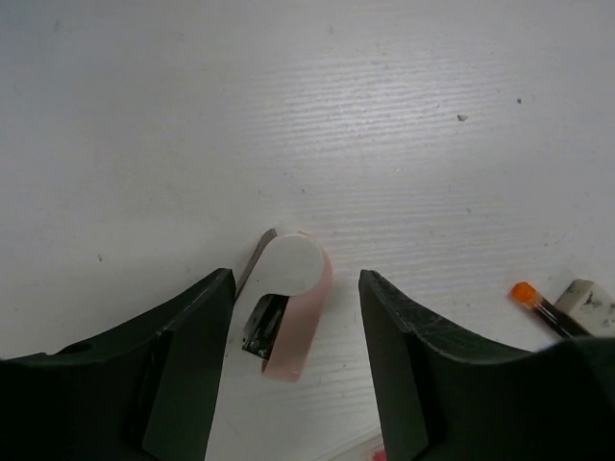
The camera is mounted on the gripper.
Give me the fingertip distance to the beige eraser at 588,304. roughly 145 mm
